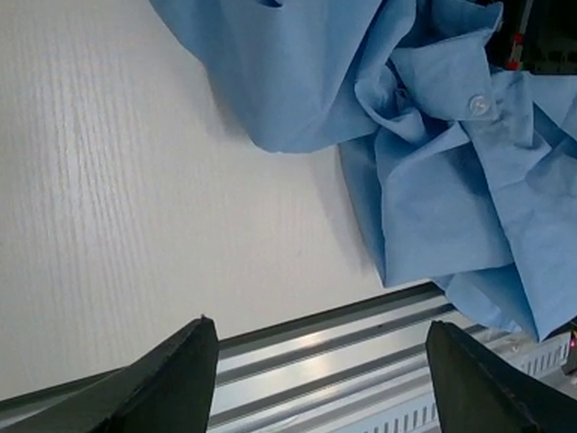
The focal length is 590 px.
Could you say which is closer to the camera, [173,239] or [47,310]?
[47,310]

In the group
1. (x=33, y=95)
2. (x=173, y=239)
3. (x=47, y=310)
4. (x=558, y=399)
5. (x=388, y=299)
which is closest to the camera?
(x=558, y=399)

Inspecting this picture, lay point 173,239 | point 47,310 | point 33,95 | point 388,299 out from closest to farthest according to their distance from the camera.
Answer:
point 33,95, point 47,310, point 173,239, point 388,299

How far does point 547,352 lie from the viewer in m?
0.576

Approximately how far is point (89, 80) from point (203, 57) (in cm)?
6.1

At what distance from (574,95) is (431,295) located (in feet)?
0.602

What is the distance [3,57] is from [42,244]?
0.091 meters

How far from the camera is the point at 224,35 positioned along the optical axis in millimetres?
312

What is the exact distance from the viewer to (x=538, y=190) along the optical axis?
378mm

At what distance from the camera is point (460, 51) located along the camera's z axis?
1.048ft

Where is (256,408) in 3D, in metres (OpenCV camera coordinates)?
(-0.022, 0.132, 0.398)

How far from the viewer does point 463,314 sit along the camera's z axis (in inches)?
18.01

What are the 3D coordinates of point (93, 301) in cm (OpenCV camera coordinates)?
(-10.7, 4.7, 32.8)

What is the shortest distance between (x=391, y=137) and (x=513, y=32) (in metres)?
0.091

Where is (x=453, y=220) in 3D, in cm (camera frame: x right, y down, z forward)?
(11.2, 0.3, 39.3)

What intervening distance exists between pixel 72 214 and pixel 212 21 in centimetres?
12.3

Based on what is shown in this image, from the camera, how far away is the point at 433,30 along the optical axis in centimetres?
35.5

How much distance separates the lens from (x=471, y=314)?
1.487ft

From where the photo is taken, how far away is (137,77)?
1.033 ft

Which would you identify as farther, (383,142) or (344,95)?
(383,142)

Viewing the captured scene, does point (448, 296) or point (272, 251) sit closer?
point (272, 251)

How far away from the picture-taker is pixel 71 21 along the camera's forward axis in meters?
0.294

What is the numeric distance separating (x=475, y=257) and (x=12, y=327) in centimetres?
29.3
